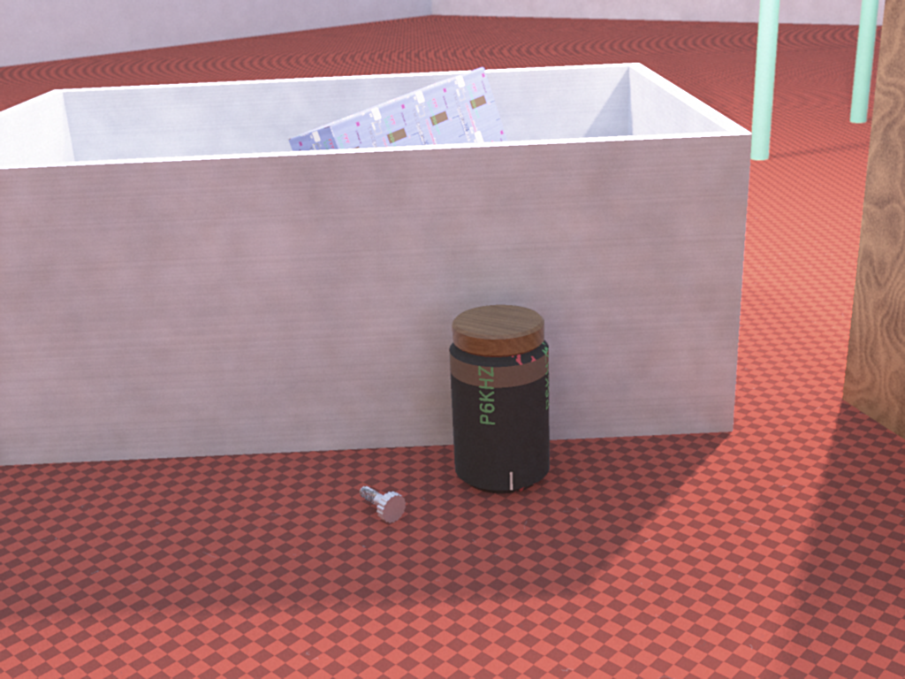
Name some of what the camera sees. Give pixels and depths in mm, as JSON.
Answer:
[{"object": "jar", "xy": [500, 398], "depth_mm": 657}]

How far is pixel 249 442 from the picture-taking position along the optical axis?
755 millimetres

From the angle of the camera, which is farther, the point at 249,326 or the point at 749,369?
the point at 749,369

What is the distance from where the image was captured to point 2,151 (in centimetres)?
89.0

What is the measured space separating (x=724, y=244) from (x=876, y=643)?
0.935 ft

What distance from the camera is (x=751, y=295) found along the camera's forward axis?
103.2 cm

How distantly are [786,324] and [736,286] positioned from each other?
0.26 metres

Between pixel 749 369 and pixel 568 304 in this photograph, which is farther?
pixel 749 369

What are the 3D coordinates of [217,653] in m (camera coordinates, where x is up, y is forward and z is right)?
(-0.168, 0.546, -0.125)

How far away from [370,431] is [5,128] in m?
0.44

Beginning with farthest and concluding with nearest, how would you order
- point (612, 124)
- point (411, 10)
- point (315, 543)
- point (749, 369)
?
point (411, 10)
point (612, 124)
point (749, 369)
point (315, 543)

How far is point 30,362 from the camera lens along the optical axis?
0.73 metres

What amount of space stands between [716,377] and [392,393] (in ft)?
0.77

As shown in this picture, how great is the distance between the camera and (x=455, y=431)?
0.69 m

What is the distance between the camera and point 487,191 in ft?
2.26

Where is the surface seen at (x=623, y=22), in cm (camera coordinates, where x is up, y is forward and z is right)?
(124.7, 402.6, 67.3)

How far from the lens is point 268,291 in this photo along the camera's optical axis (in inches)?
28.04

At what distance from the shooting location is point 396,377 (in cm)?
73.8
